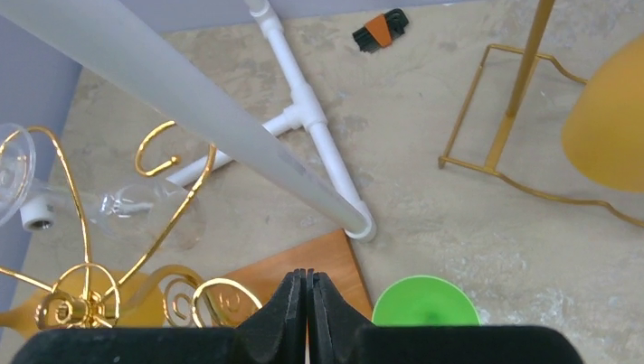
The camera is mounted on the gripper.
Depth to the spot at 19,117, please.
~69.1 centimeters.
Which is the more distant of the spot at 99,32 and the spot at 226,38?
The spot at 226,38.
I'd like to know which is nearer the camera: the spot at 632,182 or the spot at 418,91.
The spot at 632,182.
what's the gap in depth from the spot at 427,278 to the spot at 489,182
~16.3 centimeters.
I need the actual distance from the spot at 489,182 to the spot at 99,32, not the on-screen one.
~44.8 centimeters.
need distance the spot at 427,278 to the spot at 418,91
~30.3 centimeters.
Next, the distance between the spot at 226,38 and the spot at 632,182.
~60.4 centimeters.
